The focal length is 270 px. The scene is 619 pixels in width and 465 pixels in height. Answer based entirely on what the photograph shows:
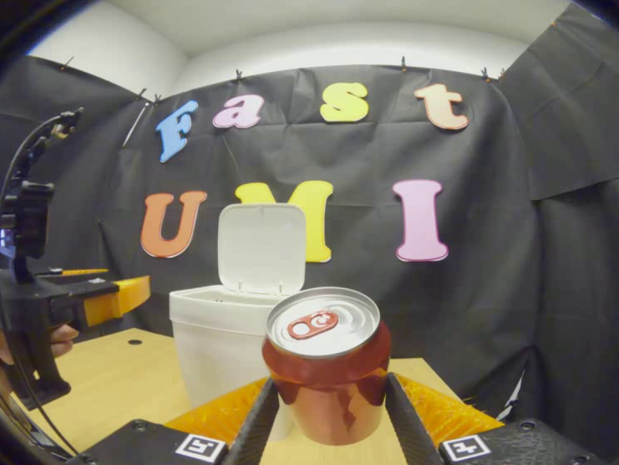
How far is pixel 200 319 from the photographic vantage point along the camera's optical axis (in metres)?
0.350

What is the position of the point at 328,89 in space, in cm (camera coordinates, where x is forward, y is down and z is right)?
(98.6, -69.7, 6.2)

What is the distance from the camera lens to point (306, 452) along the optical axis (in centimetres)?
30.6

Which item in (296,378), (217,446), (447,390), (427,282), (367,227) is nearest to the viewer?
(217,446)

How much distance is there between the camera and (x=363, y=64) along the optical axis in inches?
38.65

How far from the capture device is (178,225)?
0.980 meters

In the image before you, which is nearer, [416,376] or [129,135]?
[416,376]

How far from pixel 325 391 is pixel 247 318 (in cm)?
26.7

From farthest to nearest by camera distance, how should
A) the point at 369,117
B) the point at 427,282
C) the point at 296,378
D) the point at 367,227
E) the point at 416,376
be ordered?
the point at 369,117
the point at 367,227
the point at 427,282
the point at 416,376
the point at 296,378

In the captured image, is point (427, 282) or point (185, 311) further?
point (427, 282)

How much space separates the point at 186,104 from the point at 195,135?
0.958 feet

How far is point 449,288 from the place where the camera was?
2.442ft

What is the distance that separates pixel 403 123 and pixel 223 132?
73.8cm

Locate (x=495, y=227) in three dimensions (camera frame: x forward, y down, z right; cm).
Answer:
(73.1, -3.5, 61.2)

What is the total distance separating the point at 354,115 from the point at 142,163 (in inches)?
38.99

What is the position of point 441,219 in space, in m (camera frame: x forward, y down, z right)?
(0.777, -0.056, 0.417)

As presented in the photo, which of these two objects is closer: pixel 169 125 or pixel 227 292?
pixel 227 292

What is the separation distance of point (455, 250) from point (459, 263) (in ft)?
0.165

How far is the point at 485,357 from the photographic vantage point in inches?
26.12

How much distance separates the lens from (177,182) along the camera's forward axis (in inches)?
40.38

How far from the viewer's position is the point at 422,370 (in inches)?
24.85

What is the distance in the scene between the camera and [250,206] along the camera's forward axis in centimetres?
55.5

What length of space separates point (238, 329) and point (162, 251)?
0.798 m
